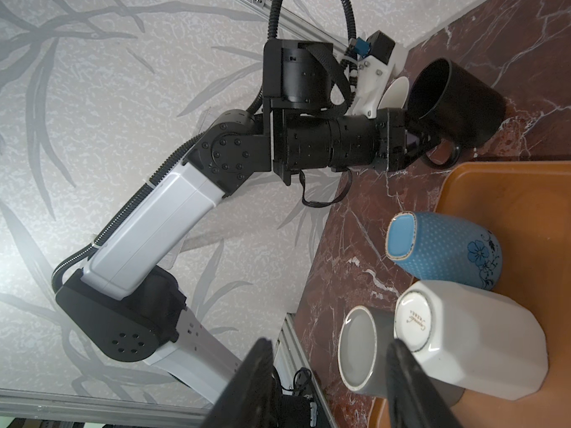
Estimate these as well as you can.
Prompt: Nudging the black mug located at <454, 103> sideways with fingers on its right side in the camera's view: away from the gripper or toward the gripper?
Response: toward the gripper

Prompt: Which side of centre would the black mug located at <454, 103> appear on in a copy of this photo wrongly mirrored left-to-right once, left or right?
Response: left

